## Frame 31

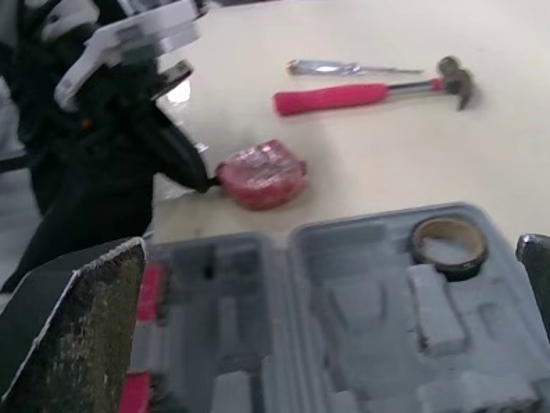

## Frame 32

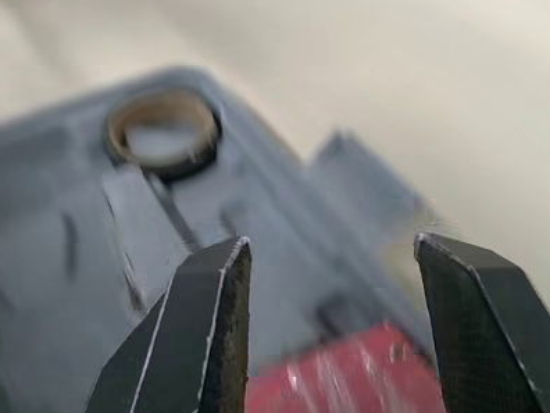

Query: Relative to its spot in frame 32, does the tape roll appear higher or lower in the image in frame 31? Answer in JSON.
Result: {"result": "lower"}
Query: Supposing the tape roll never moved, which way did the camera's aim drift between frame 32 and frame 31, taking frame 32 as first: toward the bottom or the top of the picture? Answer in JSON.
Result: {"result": "the top"}
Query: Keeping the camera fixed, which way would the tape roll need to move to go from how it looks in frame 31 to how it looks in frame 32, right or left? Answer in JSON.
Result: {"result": "left"}
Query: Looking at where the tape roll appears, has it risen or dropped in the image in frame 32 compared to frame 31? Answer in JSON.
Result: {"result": "risen"}
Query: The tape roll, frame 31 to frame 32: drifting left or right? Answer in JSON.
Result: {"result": "left"}
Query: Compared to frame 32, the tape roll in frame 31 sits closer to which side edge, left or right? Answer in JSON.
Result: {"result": "right"}
